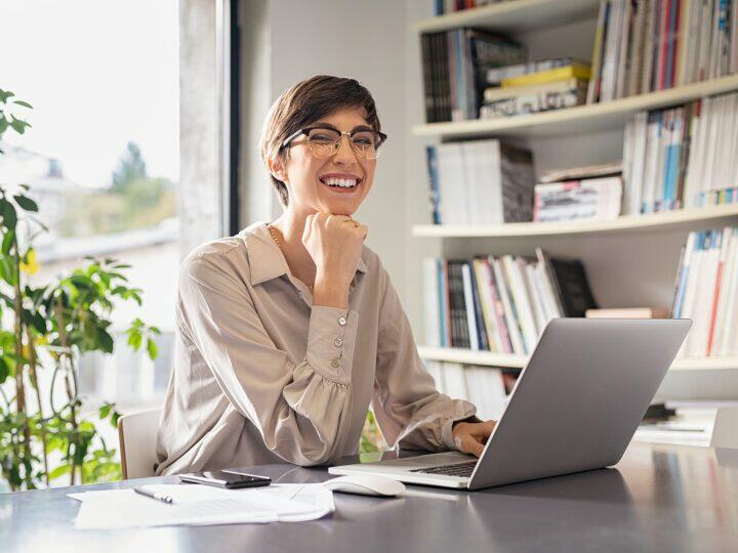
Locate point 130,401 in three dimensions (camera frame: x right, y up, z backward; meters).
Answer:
(-0.77, -0.41, -3.00)

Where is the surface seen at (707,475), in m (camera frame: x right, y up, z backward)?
(0.48, -0.28, -1.31)

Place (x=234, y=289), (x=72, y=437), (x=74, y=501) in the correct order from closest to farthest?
(x=74, y=501) < (x=234, y=289) < (x=72, y=437)

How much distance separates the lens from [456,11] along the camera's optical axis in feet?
10.1

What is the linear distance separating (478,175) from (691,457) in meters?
1.61

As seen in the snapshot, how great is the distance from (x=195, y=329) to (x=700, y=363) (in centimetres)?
145

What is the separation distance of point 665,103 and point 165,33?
5.08ft

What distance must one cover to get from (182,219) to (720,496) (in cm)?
225

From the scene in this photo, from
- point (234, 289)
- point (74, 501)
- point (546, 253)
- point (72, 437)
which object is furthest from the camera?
point (546, 253)

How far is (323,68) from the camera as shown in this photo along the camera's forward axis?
3.13 metres

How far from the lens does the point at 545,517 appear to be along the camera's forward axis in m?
1.01

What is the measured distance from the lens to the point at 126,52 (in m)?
2.86

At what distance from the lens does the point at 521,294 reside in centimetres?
284

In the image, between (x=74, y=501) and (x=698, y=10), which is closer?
(x=74, y=501)

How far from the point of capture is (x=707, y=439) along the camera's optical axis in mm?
2357

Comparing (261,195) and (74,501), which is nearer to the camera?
(74,501)

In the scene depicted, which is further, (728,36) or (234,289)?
(728,36)

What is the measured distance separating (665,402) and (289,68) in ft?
5.19

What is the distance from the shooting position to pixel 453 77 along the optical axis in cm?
303

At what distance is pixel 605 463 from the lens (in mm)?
1378

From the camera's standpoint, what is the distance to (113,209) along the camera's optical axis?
111 inches

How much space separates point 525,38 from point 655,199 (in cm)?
84

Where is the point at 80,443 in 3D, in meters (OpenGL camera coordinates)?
(-0.72, -0.42, -2.30)
